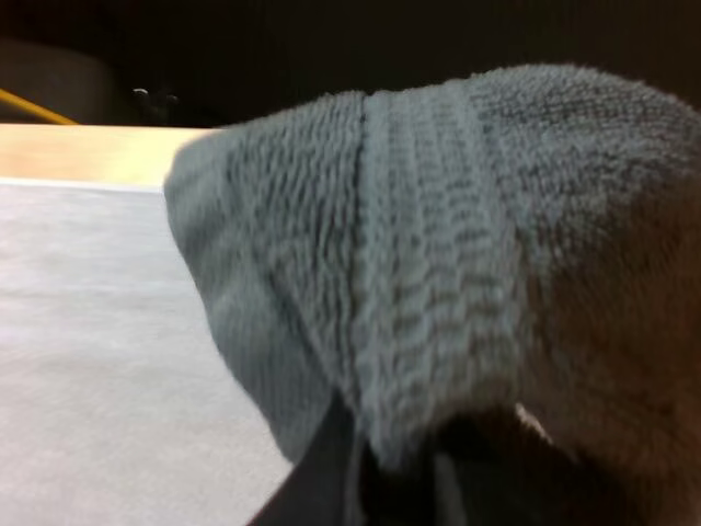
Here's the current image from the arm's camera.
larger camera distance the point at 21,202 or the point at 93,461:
the point at 21,202
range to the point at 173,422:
306 mm
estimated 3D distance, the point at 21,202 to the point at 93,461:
151 mm
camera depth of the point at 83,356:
326 mm
